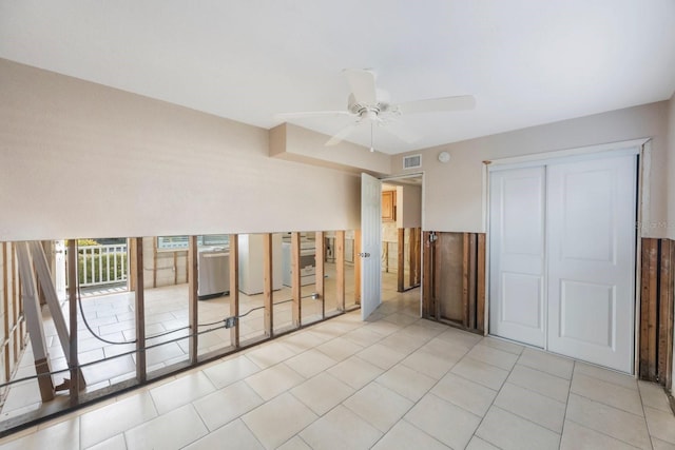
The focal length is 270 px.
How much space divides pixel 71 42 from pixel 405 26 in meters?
1.89

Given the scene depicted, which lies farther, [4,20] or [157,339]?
[157,339]

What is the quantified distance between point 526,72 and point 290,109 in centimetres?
183

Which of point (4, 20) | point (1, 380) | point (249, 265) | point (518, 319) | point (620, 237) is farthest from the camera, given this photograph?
point (249, 265)

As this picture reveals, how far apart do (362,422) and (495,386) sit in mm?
1239

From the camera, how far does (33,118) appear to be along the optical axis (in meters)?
1.78

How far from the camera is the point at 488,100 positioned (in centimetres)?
225

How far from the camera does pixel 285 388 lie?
87.7 inches

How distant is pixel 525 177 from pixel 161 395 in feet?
13.4

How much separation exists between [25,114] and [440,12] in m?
2.60

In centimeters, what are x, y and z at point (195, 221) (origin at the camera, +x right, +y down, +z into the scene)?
(-132, -3, 249)

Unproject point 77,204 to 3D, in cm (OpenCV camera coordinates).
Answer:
(-188, -14, 194)

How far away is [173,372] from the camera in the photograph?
2438 millimetres

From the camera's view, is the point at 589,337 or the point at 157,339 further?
the point at 157,339

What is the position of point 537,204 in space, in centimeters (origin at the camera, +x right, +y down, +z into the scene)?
(219, -22, 295)

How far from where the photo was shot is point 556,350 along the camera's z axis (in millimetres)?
2844

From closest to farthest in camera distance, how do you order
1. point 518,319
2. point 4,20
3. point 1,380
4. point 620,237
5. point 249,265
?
point 4,20 < point 1,380 < point 620,237 < point 518,319 < point 249,265

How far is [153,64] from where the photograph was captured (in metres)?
1.77

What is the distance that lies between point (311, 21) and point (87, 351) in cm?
369

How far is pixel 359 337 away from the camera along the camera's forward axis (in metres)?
3.20

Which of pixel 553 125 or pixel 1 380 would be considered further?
pixel 553 125

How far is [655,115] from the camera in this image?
2283 millimetres

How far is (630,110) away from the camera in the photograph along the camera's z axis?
7.79ft
